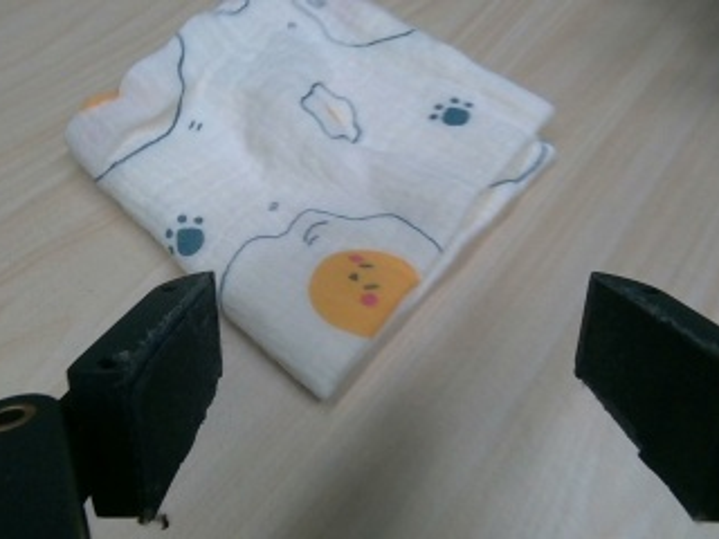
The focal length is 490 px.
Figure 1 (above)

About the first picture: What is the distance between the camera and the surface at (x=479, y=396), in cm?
15.7

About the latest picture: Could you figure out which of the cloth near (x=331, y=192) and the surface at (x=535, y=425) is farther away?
cloth near (x=331, y=192)

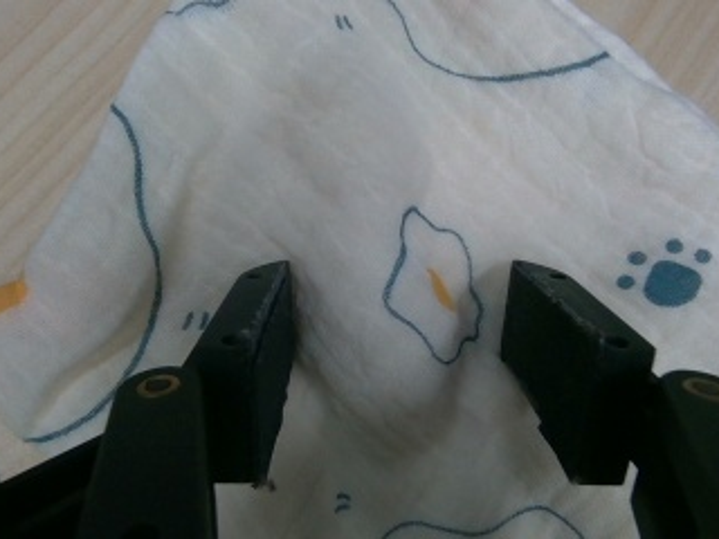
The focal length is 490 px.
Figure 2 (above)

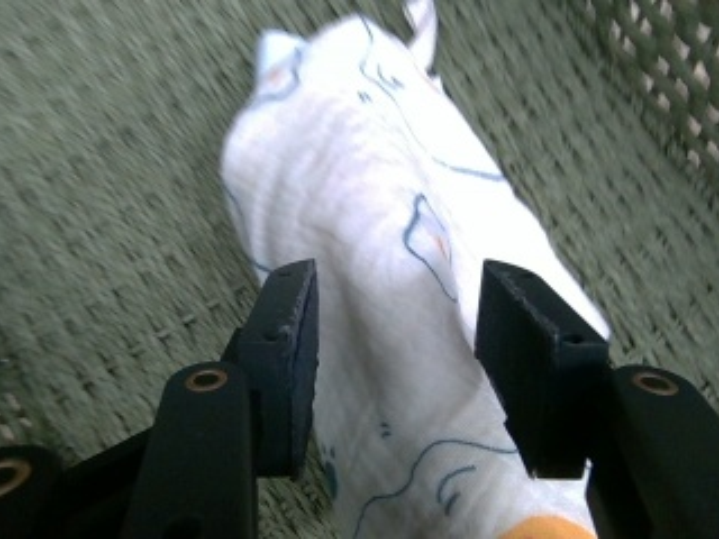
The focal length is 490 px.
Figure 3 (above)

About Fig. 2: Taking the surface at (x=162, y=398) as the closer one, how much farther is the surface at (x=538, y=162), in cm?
3.0

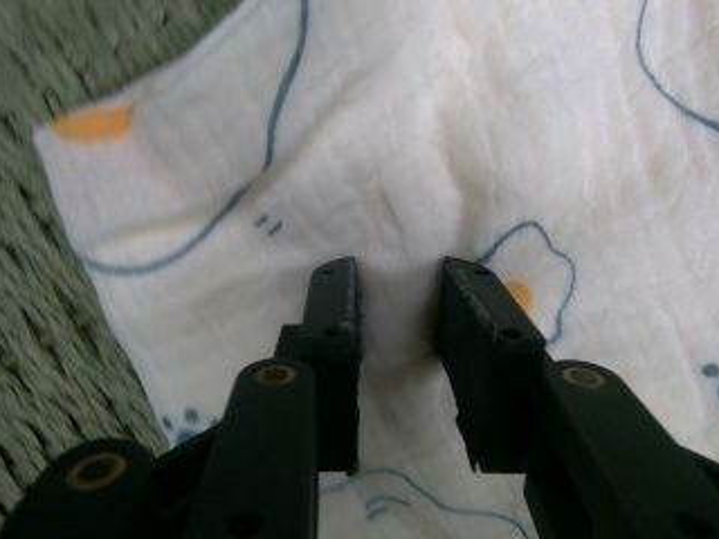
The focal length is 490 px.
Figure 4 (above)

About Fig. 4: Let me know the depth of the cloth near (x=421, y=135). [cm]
9.4

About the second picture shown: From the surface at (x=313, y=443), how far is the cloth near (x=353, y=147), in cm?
5.6

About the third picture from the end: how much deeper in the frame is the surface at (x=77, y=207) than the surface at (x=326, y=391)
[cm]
2.1

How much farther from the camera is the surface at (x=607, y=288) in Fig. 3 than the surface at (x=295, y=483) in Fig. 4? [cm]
13.9

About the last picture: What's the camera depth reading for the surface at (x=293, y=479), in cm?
5.2

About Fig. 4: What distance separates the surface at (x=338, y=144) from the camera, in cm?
9.3

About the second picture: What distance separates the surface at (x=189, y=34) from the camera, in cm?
9.9

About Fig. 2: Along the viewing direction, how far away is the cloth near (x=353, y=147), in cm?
9.3

